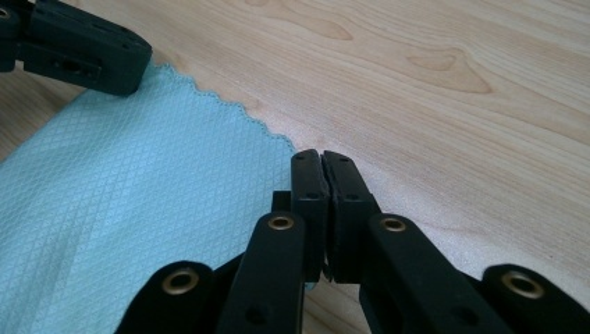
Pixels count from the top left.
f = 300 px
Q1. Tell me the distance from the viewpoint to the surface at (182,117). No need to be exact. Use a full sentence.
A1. In this image, the depth of the surface at (182,117) is roughly 133 millimeters.

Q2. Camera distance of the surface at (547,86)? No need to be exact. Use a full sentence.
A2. The camera depth at the surface at (547,86) is 130 millimeters.

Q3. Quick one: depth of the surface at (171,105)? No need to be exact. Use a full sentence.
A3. The surface at (171,105) lies at roughly 136 millimeters from the camera.

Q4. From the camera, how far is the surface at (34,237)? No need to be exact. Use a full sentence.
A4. From the look of it, the surface at (34,237) is 111 millimeters from the camera.

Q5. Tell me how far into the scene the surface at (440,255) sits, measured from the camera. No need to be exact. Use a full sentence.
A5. In camera coordinates, the surface at (440,255) has a depth of 59 millimeters.

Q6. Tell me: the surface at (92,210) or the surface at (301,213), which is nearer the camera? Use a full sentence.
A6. In this photo, of the surface at (92,210) and the surface at (301,213), the one closer to the camera is the surface at (301,213).

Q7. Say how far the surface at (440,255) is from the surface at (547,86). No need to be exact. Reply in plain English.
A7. Straight-line distance, the surface at (440,255) to the surface at (547,86): 119 millimeters.

